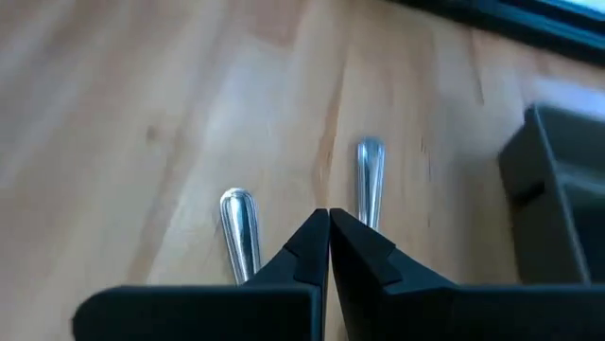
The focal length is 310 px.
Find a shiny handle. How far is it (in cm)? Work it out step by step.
Location: (238, 206)
Edge pixels: (225, 237), (257, 233)
Apparent span = √((257 − 225)² + (237 − 233)²) = 32 px
Physical span ≈ 1.8 cm
Depth = focal length × physical span / apparent span = 310 × 1.8 / 32 = 17.4 cm
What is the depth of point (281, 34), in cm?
26.4
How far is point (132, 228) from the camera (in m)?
0.17
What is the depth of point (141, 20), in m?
0.24
